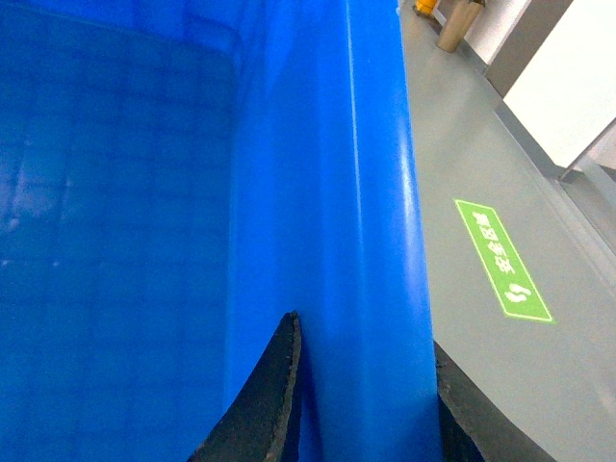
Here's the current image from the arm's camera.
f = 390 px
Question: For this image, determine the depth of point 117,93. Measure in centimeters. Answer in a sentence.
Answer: From where the picture was taken, point 117,93 is about 22.6cm away.

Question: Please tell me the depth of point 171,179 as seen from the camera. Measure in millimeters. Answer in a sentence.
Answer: The range from the camera to point 171,179 is 224mm.

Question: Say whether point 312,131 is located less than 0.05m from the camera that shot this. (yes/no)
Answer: no

